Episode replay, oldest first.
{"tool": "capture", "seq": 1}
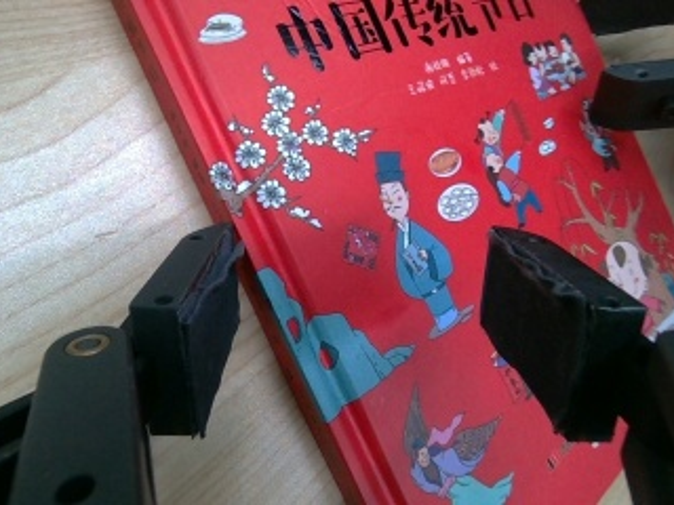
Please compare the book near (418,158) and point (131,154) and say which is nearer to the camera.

point (131,154)

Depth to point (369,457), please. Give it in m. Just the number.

0.102

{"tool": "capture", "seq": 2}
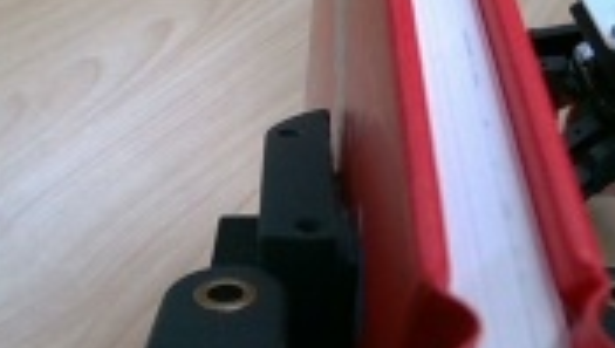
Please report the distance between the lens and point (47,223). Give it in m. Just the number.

0.314

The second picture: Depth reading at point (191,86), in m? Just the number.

0.381

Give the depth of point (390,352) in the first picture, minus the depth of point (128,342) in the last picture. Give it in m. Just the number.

-0.201

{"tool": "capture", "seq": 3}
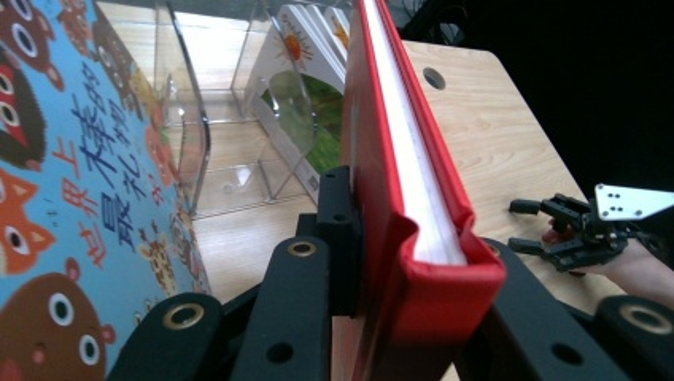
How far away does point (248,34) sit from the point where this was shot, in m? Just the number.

0.329

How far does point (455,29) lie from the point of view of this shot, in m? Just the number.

1.775

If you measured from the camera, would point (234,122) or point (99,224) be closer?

point (99,224)

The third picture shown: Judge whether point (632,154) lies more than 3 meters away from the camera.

No.

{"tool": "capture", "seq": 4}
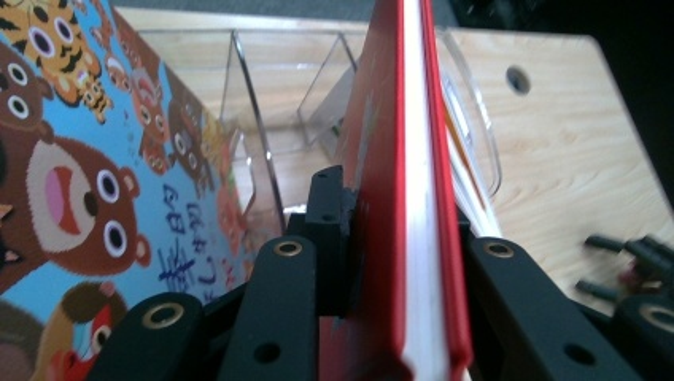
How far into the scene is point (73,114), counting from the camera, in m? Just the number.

0.108

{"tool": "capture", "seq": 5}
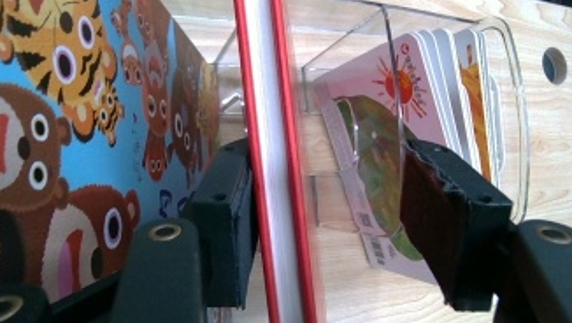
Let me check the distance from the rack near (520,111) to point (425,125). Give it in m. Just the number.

0.060

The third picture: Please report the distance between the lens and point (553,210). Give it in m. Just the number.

0.487

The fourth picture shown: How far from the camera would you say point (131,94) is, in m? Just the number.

0.150

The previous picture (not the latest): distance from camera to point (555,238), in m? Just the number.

0.463

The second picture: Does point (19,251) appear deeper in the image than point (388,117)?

Yes.

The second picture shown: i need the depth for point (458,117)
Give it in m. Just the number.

0.070

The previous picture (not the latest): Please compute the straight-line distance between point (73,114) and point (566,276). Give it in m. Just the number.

0.535

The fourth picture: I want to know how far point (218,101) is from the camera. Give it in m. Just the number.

0.338

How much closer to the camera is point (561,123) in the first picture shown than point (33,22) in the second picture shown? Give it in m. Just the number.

0.183

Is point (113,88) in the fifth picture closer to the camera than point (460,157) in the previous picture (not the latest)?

Yes.

